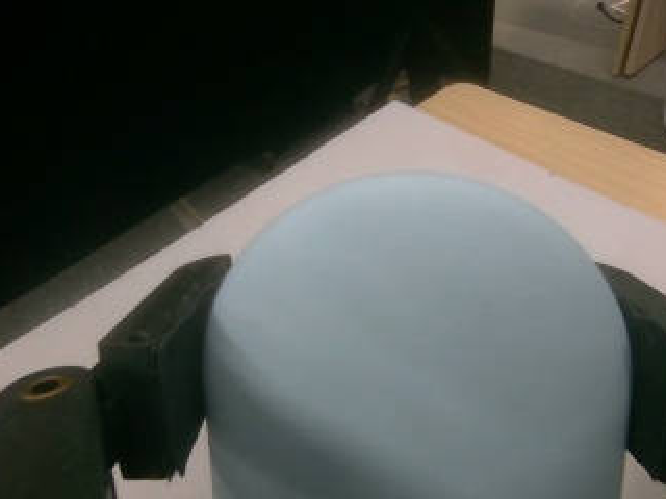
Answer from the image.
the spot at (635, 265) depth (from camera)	29.9 cm
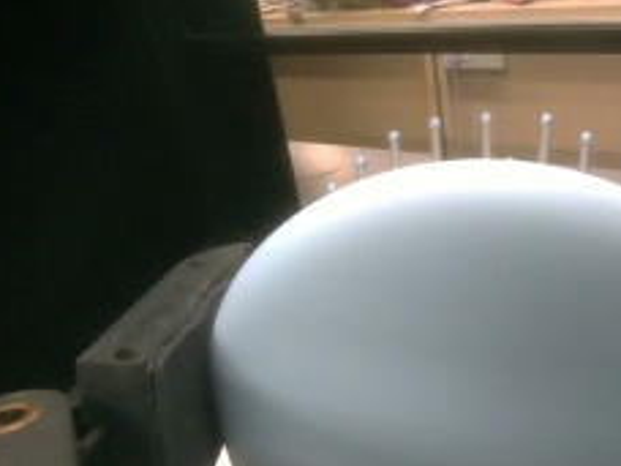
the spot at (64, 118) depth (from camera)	129.8 cm
